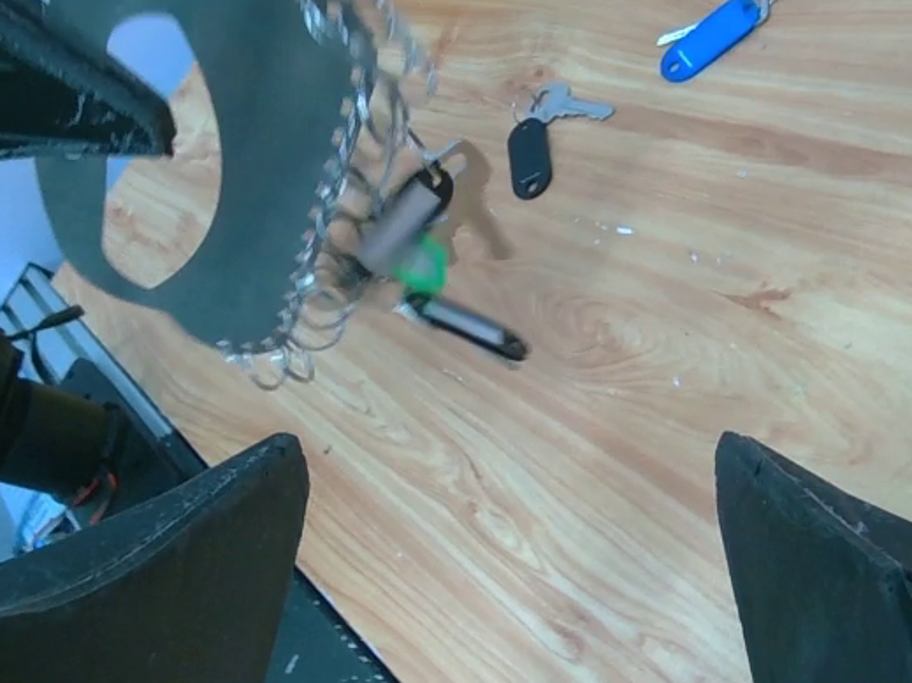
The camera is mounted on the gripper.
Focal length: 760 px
<question>Calling sorted(objects, key=lambda o: o.y) on pixel coordinates with y pointing down, which is first, the blue-tagged key at pixel <733, 20> or the glossy black oblong tag at pixel <531, 167>?</question>
<answer>The blue-tagged key.</answer>
<question>Dragging a cursor across the photo from the left edge to the right edge, which would it pass first, the silver key at pixel <557, 106> or the blue-tagged key at pixel <733, 20>?</question>
<answer>The silver key.</answer>
<question>Were the photo printed and hung upside down on a wall, which of the glossy black oblong tag at pixel <531, 167> or the blue-tagged key at pixel <733, 20> would be seen nearer the floor?</question>
<answer>The blue-tagged key.</answer>
<question>Suppose the camera faces due south. Is the blue-tagged key at pixel <733, 20> on the east or west side of the glossy black oblong tag at pixel <531, 167>?</question>
<answer>West.</answer>
